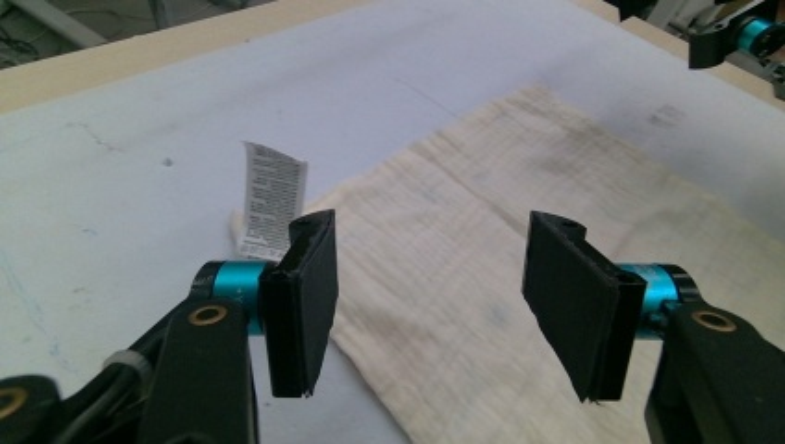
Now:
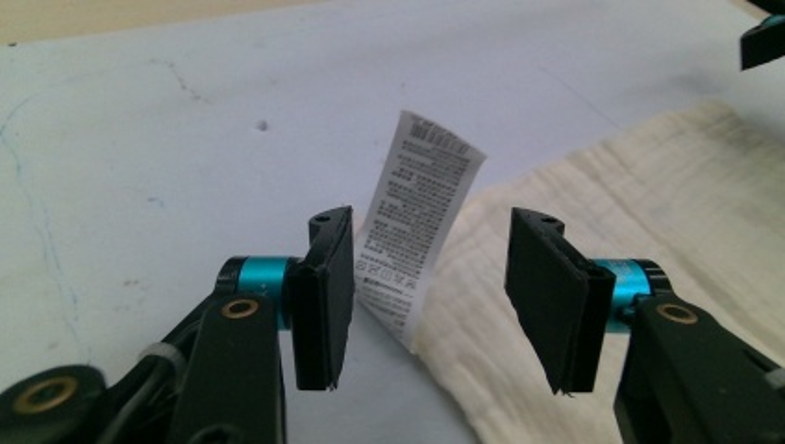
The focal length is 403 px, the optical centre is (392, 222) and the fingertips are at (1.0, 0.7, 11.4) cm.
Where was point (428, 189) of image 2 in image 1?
[279, 188]
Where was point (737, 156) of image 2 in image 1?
[548, 125]
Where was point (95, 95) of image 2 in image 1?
[25, 159]
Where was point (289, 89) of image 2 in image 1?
[187, 130]
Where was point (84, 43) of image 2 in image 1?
[6, 118]
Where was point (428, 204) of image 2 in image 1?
[282, 198]
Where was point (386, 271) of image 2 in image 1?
[262, 249]
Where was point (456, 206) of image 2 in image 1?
[300, 196]
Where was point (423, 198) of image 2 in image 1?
[278, 195]
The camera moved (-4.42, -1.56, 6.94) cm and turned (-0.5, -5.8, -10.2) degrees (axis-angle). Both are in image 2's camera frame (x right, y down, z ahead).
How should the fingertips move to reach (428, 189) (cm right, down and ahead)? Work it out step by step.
Same point in image 1: (279, 188)
Lens distortion: small
Without the rotation = (279, 188) rotated by (0.5, 5.8, 10.2) degrees = (330, 170)
Shift in x = 330 - 428 = -98 px
Pixels from centre = 330 - 392 = -62 px
Depth = (focal length · move right - pixels from centre · move ahead) / shift = (403 · (-4.42) - (-62) · 6.94) / (-98) = (-1781.26 - (-430.28)) / (-98) = -1350.98 / (-98) = 13.8 cm
Right of the camera = (x - centre x) · depth / focal length = (428 - 392) · 13.8 / 403 = 1.2 cm
Down from the camera = (y - centre y) · depth / focal length = (189 - 222) · 13.8 / 403 = -1.1 cm
From the fingertips = (right, down, depth) - fingertips = (1.2, -1.1, 13.8) - (1.0, 0.7, 11.4) = (0.2, -1.8, 2.4) cm
Would closing now pinch that exact spot? no
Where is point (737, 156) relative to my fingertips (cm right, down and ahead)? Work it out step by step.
Same point in image 1: (548, 125)
Lens distortion: small
Without the rotation = (548, 125) rotated by (0.5, 5.8, 10.2) degrees = (613, 151)
Shift in x = 613 - 737 = -124 px
Pixels from centre = 613 - 392 = 221 px
Depth = (focal length · move right - pixels from centre · move ahead) / shift = (403 · (-4.42) - 221 · 6.94) / (-124) = (-1781.26 - 1533.74) / (-124) = -3315 / (-124) = 26.7 cm
Right of the camera ≈ 23.1 cm
Down from the camera ≈ -4.4 cm
From the fingertips = (right, down, depth) - fingertips = (23.1, -4.4, 26.7) - (1.0, 0.7, 11.4) = (22.1, -5.1, 15.3) cm
Would closing now pinch that exact spot? no
